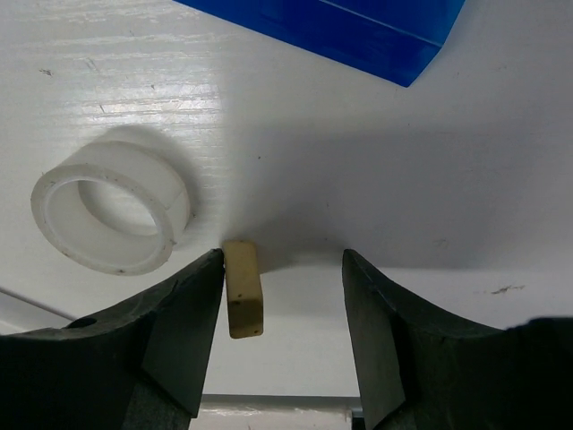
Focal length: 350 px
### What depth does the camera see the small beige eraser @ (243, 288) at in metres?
0.130 m

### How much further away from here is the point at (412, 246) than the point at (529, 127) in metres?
0.030 m

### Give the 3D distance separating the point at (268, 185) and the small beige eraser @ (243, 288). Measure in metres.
0.039 m

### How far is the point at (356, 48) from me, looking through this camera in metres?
0.099 m

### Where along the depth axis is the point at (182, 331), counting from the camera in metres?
0.097 m

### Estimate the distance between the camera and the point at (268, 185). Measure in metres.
0.132 m

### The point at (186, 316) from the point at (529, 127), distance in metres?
0.122 m

